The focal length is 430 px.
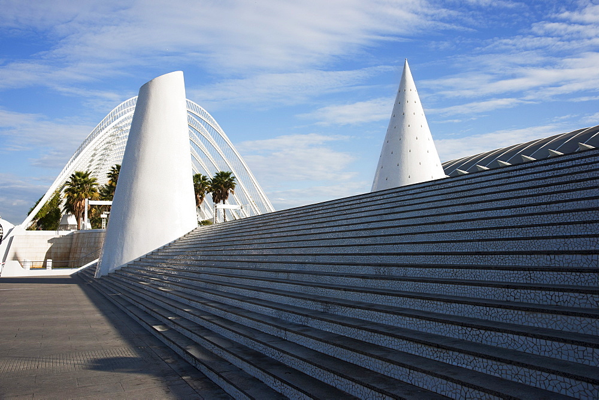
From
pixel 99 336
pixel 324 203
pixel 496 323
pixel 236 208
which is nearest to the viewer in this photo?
pixel 496 323

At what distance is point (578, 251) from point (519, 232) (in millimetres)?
1176

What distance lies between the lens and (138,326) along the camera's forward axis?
26.3 ft

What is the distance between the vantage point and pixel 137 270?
15.7 metres

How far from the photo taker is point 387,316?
13.4 feet

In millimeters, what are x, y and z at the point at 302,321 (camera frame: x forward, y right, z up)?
(4980, 31, -1395)

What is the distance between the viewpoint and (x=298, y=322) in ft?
16.5

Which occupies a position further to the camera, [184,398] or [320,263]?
[320,263]

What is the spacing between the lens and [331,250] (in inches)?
291

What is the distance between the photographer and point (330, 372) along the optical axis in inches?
143

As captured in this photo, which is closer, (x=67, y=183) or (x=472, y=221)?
(x=472, y=221)

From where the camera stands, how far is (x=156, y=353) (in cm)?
593

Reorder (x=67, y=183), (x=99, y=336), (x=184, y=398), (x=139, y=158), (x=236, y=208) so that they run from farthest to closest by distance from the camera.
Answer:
(x=67, y=183), (x=236, y=208), (x=139, y=158), (x=99, y=336), (x=184, y=398)

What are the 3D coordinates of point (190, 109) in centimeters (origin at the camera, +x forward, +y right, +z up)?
(4072, -1022, 853)

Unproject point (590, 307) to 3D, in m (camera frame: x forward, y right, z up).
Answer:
(3.02, 2.03, -0.75)

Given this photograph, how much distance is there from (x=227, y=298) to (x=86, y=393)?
2.93m

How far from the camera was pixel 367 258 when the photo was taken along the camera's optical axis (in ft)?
20.5

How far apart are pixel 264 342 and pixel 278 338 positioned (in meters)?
0.23

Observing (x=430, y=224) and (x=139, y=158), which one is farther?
(x=139, y=158)

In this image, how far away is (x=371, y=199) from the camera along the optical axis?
10289 millimetres

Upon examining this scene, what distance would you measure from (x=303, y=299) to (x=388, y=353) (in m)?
1.99

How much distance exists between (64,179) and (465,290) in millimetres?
39876

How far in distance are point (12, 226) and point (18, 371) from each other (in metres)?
36.8
